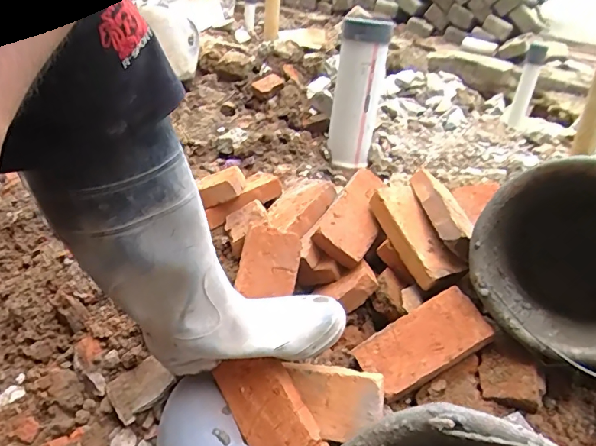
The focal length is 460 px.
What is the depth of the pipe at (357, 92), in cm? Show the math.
Opposite edges: (369, 18), (348, 169)
True span ≈ 38.3 cm
Span in the image = √((369 - 348)² + (169 - 18)²) = 152 px
Distance from the camera = focal length · true span / span in the image = 460 · 38.3 / 152 = 115.9 cm
